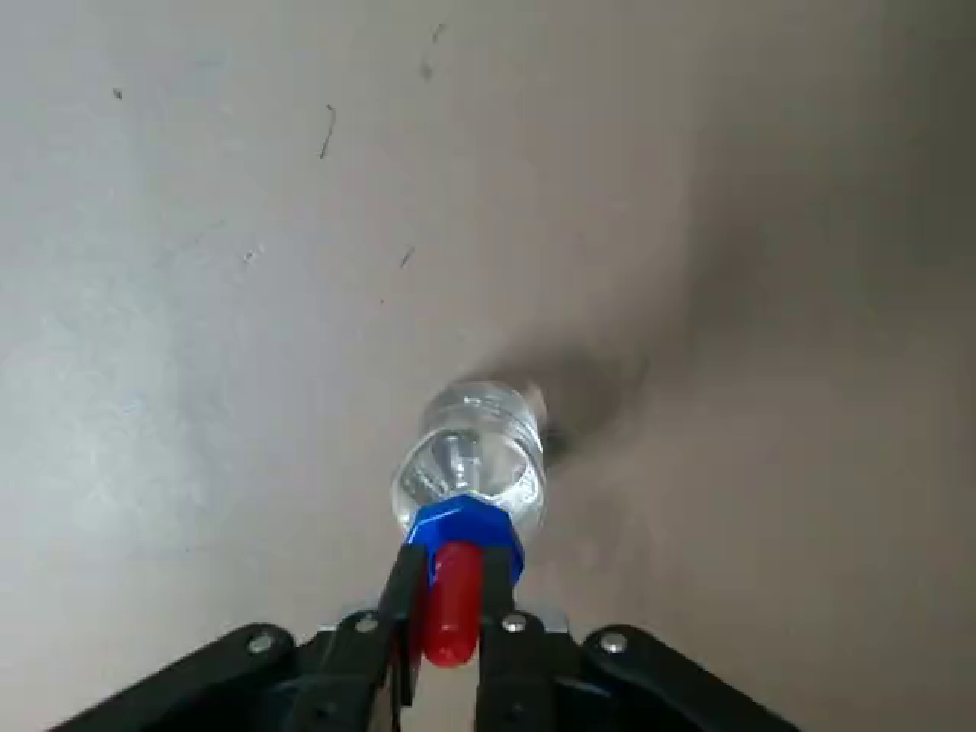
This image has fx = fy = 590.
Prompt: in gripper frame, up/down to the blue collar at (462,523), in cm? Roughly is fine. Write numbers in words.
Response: Up one centimetre

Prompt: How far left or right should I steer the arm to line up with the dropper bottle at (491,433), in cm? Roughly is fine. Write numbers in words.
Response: Right one centimetre

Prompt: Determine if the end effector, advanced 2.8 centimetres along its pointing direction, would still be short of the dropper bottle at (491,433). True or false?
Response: True

